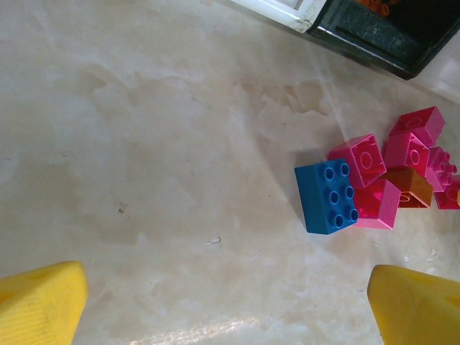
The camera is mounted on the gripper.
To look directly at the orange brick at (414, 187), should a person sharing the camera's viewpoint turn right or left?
Right
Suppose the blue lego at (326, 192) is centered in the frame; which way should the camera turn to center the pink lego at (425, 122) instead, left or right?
Right
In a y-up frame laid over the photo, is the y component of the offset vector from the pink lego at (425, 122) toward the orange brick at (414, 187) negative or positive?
Negative
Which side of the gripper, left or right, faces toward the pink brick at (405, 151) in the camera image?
Right
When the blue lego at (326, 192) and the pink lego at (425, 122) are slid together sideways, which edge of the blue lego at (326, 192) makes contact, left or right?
Right
